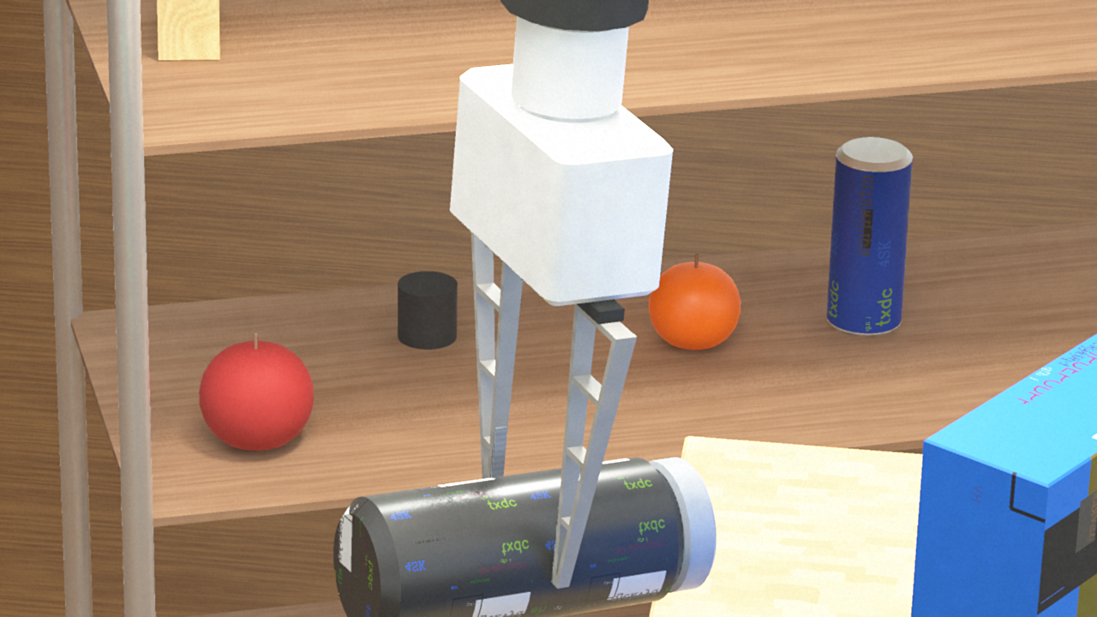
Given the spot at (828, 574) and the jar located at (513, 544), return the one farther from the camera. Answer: the spot at (828, 574)
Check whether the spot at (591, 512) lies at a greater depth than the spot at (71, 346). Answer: no
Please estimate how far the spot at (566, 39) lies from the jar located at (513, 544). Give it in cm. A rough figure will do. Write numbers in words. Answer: twenty-one centimetres
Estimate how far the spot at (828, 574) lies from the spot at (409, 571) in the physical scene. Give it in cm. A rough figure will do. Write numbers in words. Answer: forty-eight centimetres
